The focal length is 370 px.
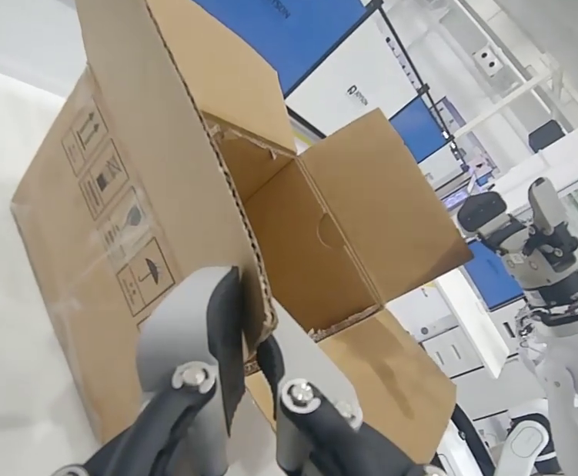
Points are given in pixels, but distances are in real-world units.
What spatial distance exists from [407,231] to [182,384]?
0.42 metres

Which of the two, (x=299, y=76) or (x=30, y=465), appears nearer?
(x=30, y=465)

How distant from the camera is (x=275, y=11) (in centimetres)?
266.7

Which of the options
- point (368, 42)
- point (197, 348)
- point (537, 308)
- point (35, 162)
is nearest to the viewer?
point (197, 348)

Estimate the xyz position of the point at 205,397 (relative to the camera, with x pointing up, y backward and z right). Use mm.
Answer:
(-35, -76, -18)

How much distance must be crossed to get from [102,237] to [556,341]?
1.543 ft

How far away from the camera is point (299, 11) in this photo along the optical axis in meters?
2.74

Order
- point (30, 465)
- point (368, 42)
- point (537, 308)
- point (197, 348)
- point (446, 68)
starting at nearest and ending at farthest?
point (197, 348)
point (30, 465)
point (537, 308)
point (368, 42)
point (446, 68)

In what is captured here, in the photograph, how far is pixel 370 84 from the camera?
11.964 ft

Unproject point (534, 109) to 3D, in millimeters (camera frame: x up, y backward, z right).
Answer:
(1888, -5992, 3618)

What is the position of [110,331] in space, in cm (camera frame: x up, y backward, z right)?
(-6.3, -23.7, -12.3)

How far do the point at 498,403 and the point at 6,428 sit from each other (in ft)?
10.70

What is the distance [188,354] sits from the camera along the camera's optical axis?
0.09 m

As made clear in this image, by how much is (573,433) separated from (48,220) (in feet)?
1.83

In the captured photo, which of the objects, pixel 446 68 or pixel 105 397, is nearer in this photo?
pixel 105 397

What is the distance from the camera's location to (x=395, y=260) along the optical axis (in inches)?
18.05

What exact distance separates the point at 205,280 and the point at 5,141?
38.4cm

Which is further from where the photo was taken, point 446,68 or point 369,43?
point 446,68

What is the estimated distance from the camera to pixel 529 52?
594.3cm

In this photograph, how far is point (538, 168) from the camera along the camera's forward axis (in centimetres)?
560.3

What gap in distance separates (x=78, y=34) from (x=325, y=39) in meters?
1.86

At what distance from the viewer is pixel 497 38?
6.09 meters

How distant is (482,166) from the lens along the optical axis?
6249 millimetres
